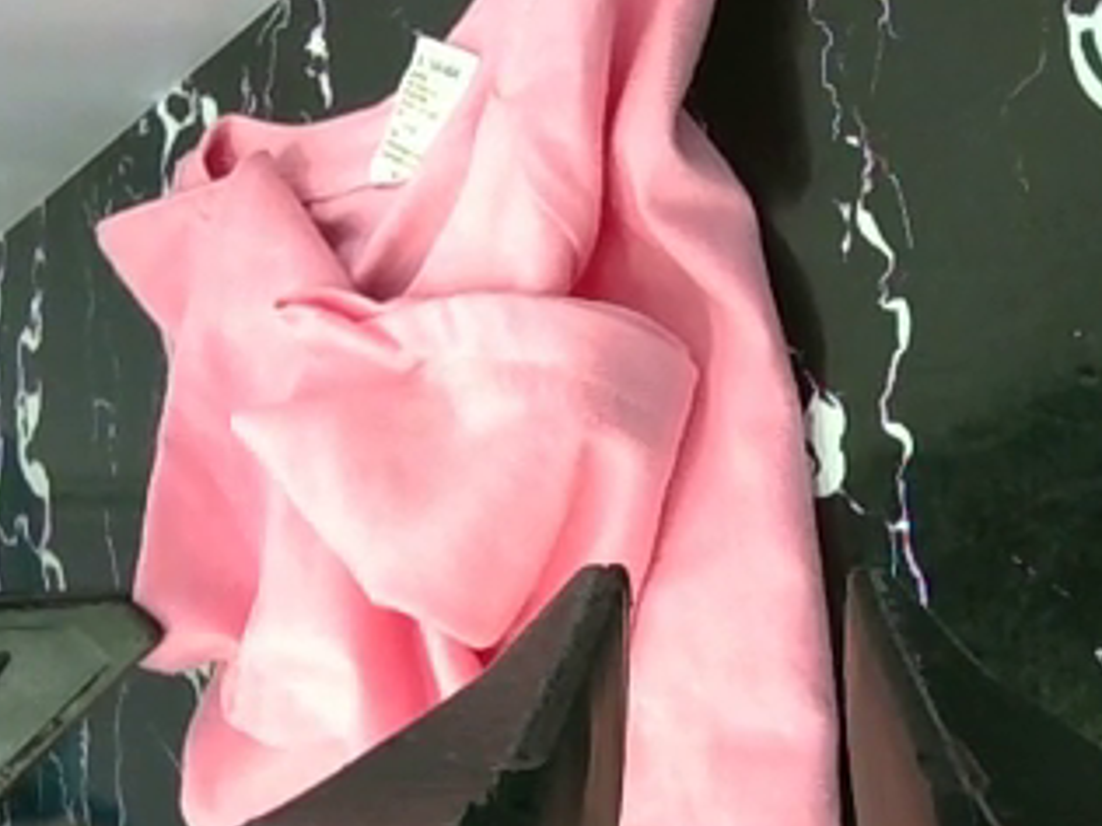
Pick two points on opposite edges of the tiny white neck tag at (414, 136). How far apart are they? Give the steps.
Physical span ≈ 3.8 cm
Edge pixels: (395, 185), (449, 48)
Span in the image = √((449 - 395)² + (185 - 48)²) = 147 px
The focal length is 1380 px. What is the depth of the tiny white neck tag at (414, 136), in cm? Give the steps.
Distance = focal length × physical span / span in the image = 1380 × 3.8 / 147 = 35.7 cm
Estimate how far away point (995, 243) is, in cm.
24.8
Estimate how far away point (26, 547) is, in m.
0.52
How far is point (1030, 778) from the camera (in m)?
0.09
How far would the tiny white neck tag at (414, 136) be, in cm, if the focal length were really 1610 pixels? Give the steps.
Distance = focal length × physical span / span in the image = 1610 × 3.8 / 147 = 41.6 cm
